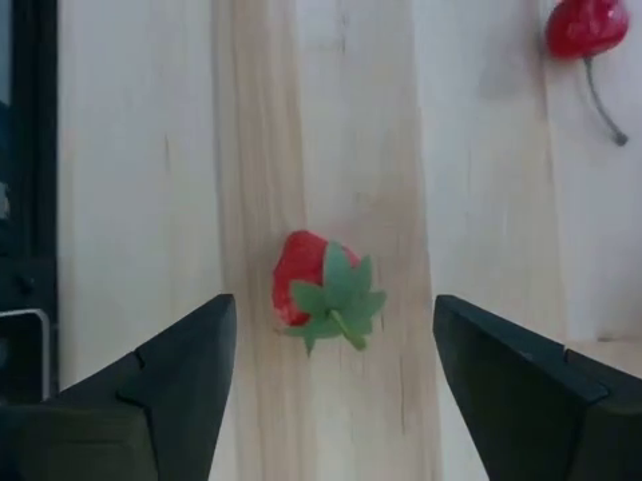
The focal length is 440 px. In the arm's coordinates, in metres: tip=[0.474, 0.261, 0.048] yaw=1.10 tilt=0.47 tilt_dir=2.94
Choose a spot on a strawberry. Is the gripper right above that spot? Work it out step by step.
Strawberry: at (327, 305)
Going straight down, the gripper lands at: (352, 308)
Gap right in the image ≈ -0.007 m
Gap up in the image ≈ 0.001 m
Image right, in the arm's axes = (cos(yaw), sin(yaw)) = (cos(1.10), sin(1.10)) = (0.454, 0.891)
Image up, in the arm's axes = (-sin(yaw), cos(yaw)) = (-0.891, 0.454)
Move = gap right × image right + gap up × image up = -0.007 × (0.454, 0.891) + 0.001 × (-0.891, 0.454) = (-0.004, -0.006) m
Goal = tip + move = (0.474, 0.261) + (-0.004, -0.006) = (0.470, 0.255) m
Distance to move = √((-0.004)² + (-0.006)²) = 0.007 m
Lined up (within 0.02 m)? 0.007 < 0.02, so yes
